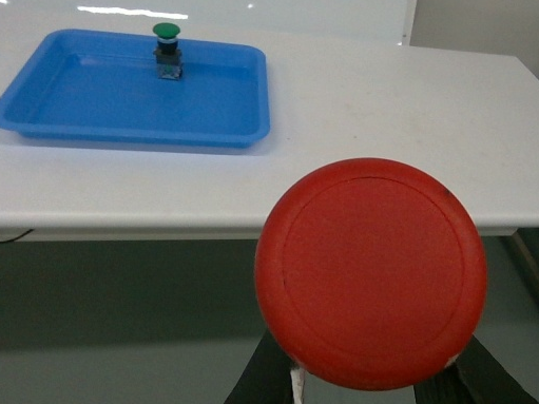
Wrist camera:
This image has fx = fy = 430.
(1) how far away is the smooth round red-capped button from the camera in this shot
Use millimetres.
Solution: 67
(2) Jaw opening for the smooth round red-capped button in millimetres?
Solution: 37
